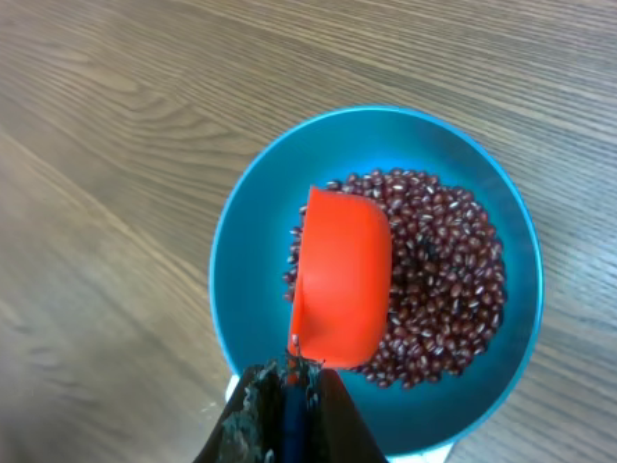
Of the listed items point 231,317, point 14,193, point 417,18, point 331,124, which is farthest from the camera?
point 14,193

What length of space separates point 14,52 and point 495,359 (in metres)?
0.63

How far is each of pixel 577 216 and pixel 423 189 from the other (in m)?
0.10

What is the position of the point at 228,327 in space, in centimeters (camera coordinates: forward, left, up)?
(25.0, 4.4, -5.3)

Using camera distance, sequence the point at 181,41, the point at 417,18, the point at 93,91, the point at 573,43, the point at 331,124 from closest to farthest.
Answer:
the point at 331,124 < the point at 573,43 < the point at 417,18 < the point at 181,41 < the point at 93,91

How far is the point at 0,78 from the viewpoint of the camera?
21.84 inches

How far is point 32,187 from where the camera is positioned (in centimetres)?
50.1

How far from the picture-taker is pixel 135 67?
44.7cm

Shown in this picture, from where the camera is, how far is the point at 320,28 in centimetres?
35.7

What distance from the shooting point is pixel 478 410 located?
0.627 feet

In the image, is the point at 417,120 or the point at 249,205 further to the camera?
the point at 249,205

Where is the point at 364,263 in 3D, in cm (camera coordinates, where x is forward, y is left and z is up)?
(14.5, -1.8, -1.0)

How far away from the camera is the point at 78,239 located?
1.500 ft

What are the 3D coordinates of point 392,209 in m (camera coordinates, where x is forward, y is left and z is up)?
(0.258, -0.048, 0.013)

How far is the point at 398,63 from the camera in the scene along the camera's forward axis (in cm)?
32.5

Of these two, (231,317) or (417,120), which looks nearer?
(417,120)

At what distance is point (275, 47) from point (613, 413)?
0.34 meters

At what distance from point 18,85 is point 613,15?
0.60 m

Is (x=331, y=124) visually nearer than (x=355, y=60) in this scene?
Yes

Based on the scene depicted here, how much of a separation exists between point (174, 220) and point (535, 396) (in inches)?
12.12

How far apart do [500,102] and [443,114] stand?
36 millimetres

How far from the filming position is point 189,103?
40.9 cm

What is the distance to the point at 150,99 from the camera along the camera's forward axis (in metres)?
0.43
